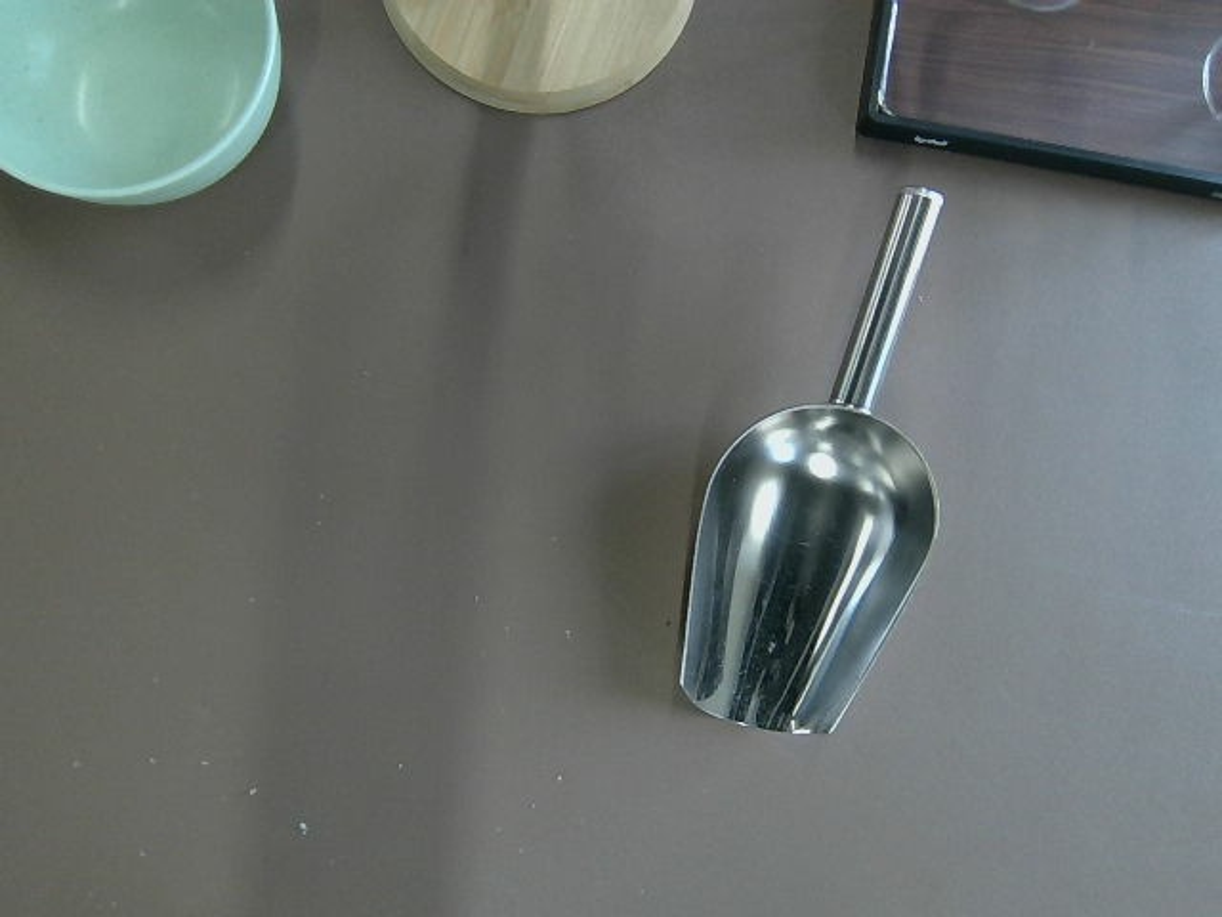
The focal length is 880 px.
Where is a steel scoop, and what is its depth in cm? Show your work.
Pixel: (816, 530)
Endpoints: (762, 422), (936, 509)
Apparent size = sqrt((936 - 762)**2 + (509 - 422)**2) = 195 px
Actual size ~ 8.0 cm
Depth = focal length * actual size / apparent size = 880 * 8.0 / 195 = 36.1 cm
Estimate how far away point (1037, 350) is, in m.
0.415
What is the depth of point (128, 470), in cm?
39.3
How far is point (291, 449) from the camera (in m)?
0.396
